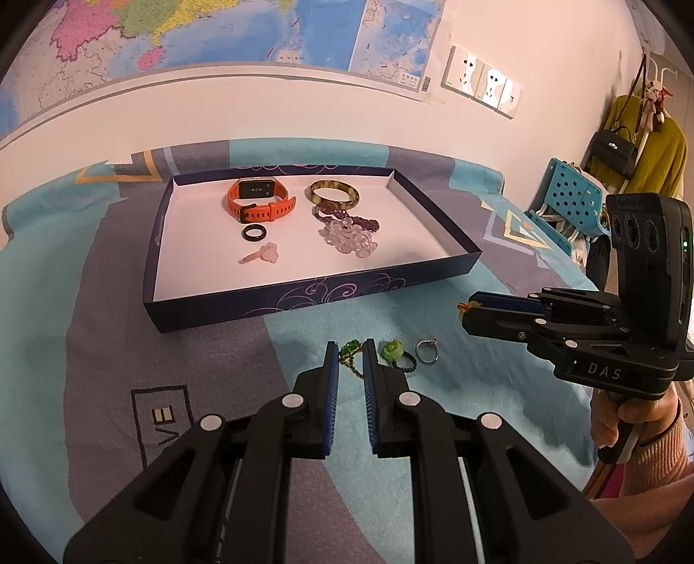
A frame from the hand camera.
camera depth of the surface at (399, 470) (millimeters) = 124
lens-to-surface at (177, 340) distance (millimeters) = 149
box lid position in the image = (304, 300)
